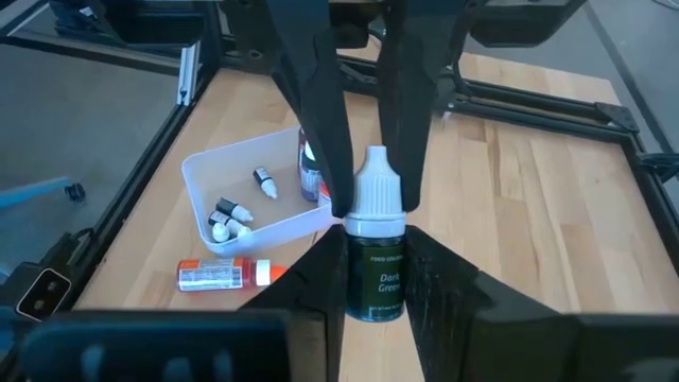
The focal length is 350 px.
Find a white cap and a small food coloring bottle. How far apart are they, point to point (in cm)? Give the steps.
White cap: pixel (376, 190), depth: about 9.7 cm
Small food coloring bottle: pixel (378, 278), depth: about 9.5 cm
Offset across the image: about 2.4 cm
Depth offset = 9.7 - 9.5 = 0.2 cm
Total distance = sqrt(offset across the image^2 + depth offset^2) = sqrt(2.4^2 + 0.2^2) = 2.4 cm
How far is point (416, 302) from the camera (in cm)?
8.8
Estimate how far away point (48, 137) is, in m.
1.508
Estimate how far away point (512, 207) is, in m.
0.493
